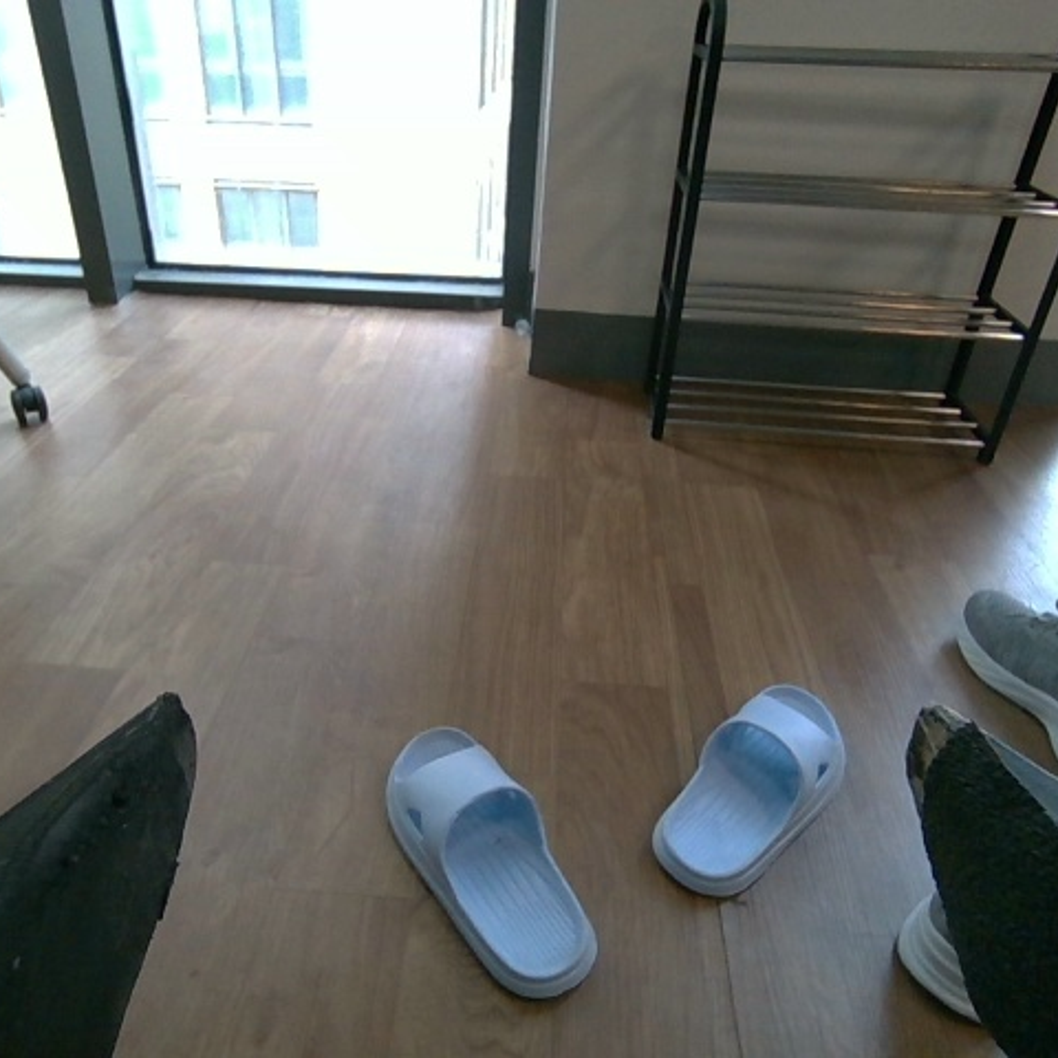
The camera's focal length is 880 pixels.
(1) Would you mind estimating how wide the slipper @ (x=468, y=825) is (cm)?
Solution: ~9 cm
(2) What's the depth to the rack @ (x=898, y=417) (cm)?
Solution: ~131 cm
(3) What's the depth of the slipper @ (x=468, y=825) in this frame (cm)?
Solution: ~66 cm
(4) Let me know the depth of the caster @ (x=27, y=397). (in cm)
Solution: ~134 cm
